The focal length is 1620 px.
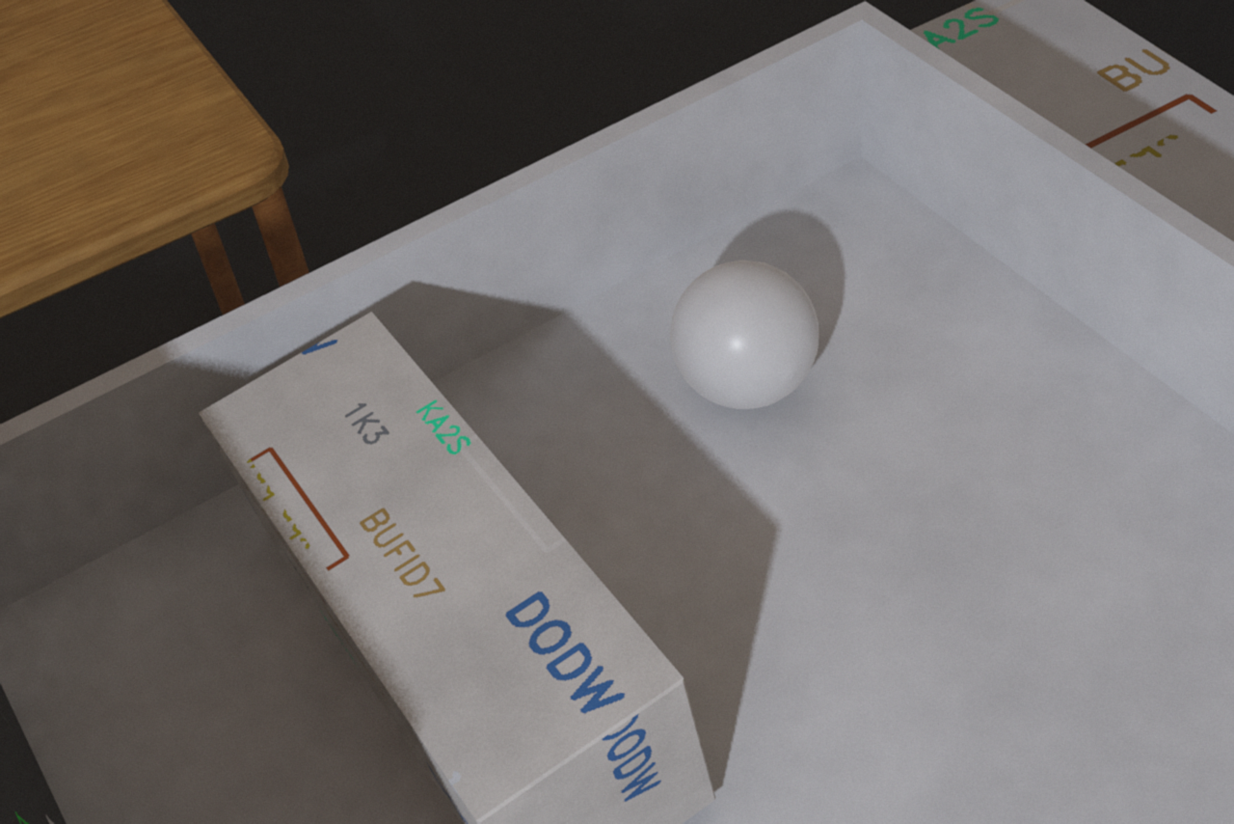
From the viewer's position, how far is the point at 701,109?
656 millimetres

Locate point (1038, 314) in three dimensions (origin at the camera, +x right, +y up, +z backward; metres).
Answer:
(0.169, 0.039, -0.652)

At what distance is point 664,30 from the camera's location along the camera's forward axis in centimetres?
219.3

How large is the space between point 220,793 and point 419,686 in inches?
4.40

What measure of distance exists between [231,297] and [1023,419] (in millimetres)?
1387

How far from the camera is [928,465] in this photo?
1.982 ft

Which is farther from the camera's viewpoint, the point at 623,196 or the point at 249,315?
the point at 623,196

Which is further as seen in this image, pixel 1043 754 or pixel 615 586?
pixel 615 586

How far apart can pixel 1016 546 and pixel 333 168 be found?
160.9cm

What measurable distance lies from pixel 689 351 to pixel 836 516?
0.081 metres

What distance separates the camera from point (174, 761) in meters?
0.550

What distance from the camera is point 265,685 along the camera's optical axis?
0.567 metres

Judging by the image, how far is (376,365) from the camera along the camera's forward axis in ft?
1.830

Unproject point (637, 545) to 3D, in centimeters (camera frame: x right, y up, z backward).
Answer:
(0.8, -4.9, -59.2)

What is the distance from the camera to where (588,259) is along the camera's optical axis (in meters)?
0.670

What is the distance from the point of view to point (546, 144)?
6.725 ft

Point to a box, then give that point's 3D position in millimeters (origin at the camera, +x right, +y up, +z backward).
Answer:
(459, 595), at (-48, -55, -489)
